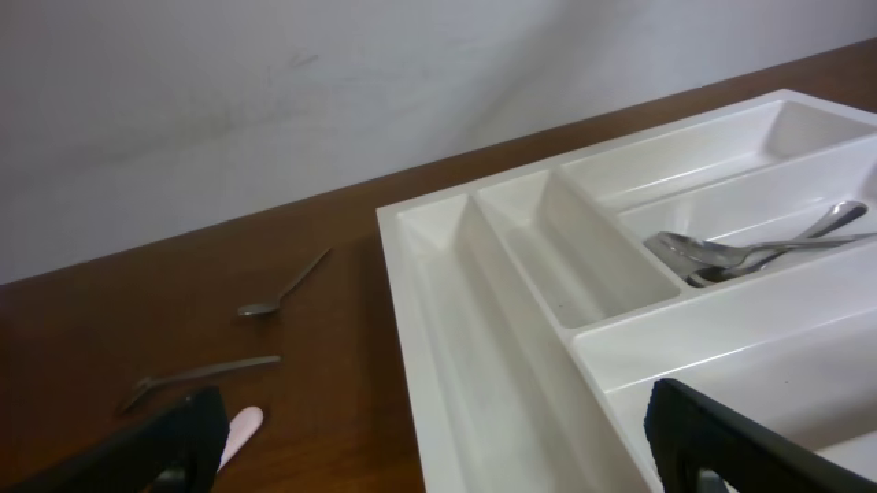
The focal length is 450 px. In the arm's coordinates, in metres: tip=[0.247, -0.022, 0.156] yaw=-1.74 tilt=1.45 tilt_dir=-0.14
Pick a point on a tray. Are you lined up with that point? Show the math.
Tray: at (550, 319)
Where the gripper would land if lowered vertically: below the image
Offset right in the image ≈ 0.043 m
Offset up in the image ≈ 0.136 m
Image right, in the arm's axes = (cos(yaw), sin(yaw)) = (cos(-1.74), sin(-1.74)) = (-0.168, -0.986)
Image up, in the arm's axes = (-sin(yaw), cos(yaw)) = (0.986, -0.168)
Move = offset right · image right + offset up · image up = 0.043 · (-0.168, -0.986) + 0.136 · (0.986, -0.168) = (0.127, -0.065) m
Goal = tip + move = (0.247, -0.022) + (0.127, -0.065) = (0.374, -0.087) m
Distance to move = √(0.127² + (-0.065)²) = 0.143 m
Lined up (within 0.02 m)? 0.143 ≥ 0.02, so no
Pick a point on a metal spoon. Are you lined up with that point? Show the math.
Metal spoon: at (261, 308)
Where the gripper would land if lowered vertically: below the image
Offset right in the image ≈ -0.208 m
Offset up in the image ≈ 0.255 m
Image right, in the arm's axes = (cos(yaw), sin(yaw)) = (cos(-1.74), sin(-1.74)) = (-0.168, -0.986)
Image up, in the arm's axes = (-sin(yaw), cos(yaw)) = (0.986, -0.168)
Move = offset right · image right + offset up · image up = -0.208 · (-0.168, -0.986) + 0.255 · (0.986, -0.168) = (0.286, 0.162) m
Goal = tip + move = (0.247, -0.022) + (0.286, 0.162) = (0.533, 0.140) m
Distance to move = √(0.286² + 0.162²) = 0.329 m
Lined up (within 0.02 m)? 0.329 ≥ 0.02, so no
